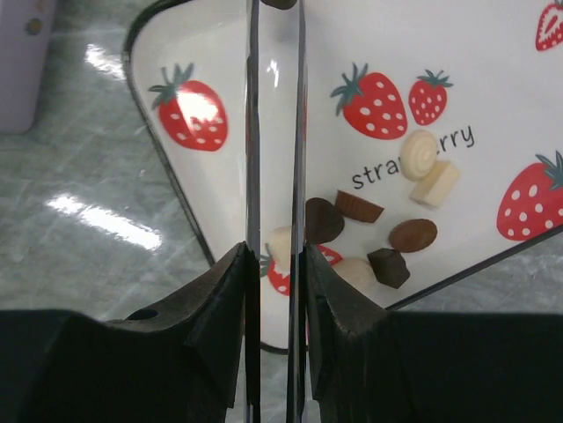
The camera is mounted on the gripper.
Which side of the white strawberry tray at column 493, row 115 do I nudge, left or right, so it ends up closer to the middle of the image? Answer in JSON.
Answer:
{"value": "right"}
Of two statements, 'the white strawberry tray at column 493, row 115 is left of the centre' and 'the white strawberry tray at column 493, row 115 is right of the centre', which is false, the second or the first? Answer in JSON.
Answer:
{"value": "the first"}
